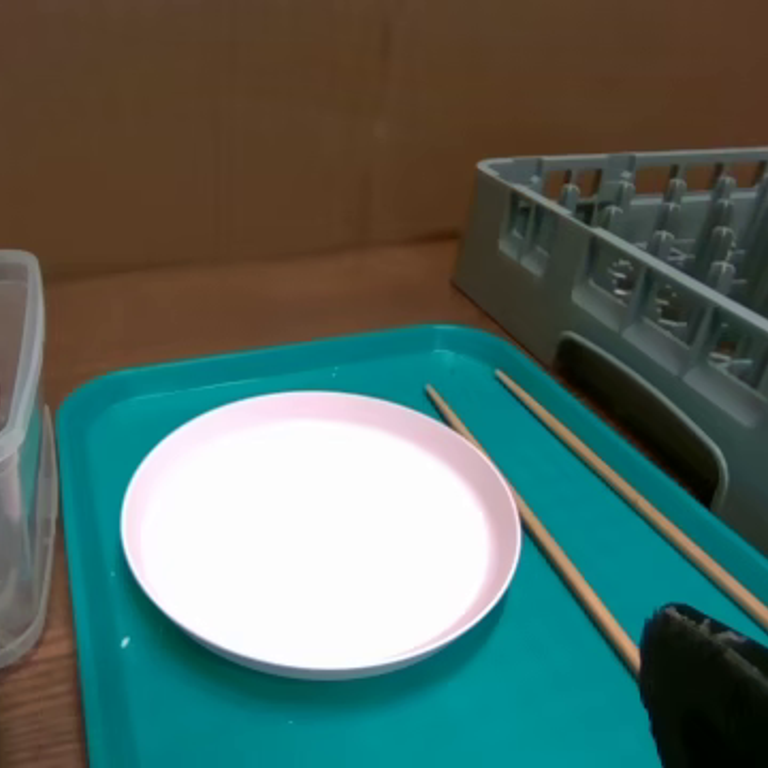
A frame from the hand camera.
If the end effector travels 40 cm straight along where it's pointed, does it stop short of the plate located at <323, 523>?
no

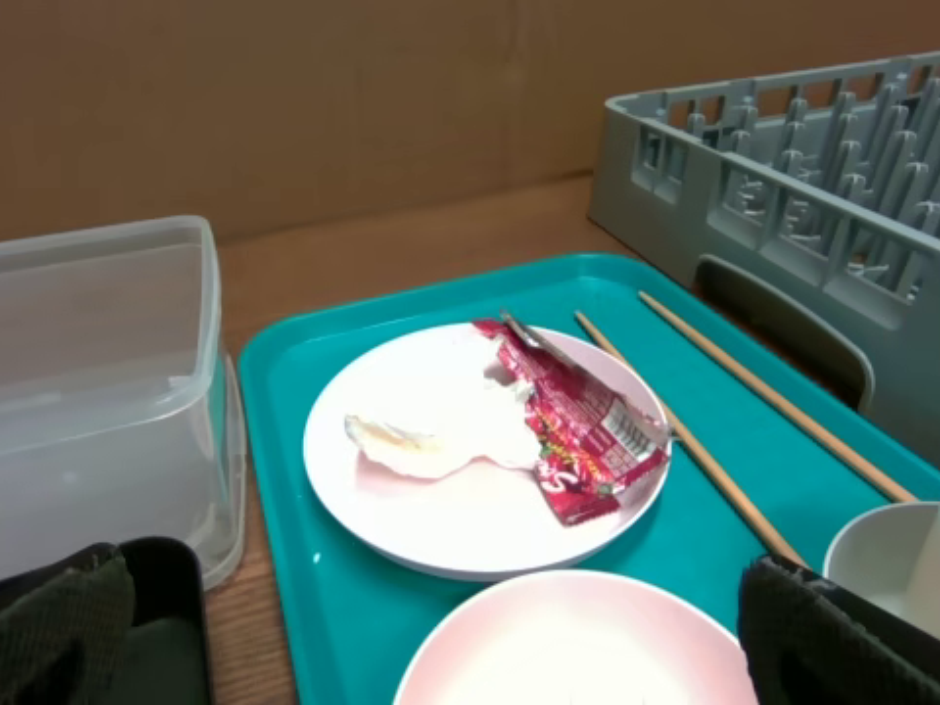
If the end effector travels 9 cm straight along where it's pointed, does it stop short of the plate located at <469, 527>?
yes

